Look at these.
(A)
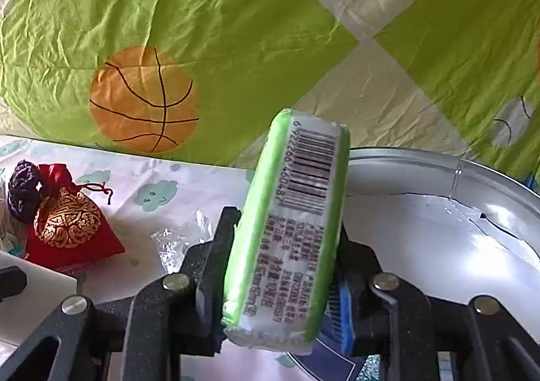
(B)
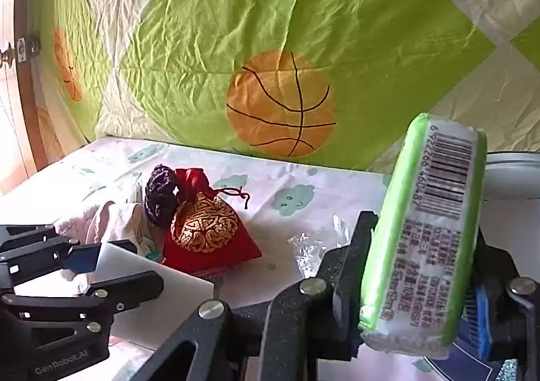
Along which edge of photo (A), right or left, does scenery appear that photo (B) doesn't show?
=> right
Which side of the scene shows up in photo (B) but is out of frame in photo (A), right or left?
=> left
